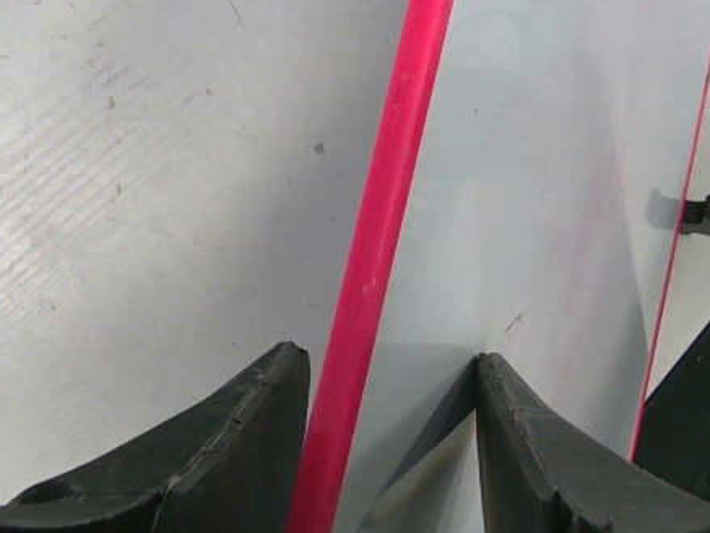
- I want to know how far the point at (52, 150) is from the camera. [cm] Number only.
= 27.9
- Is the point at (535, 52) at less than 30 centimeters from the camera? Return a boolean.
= True
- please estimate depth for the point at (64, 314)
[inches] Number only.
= 11.0
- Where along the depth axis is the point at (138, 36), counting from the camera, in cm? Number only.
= 28.9
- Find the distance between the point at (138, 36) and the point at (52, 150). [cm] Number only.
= 5.7
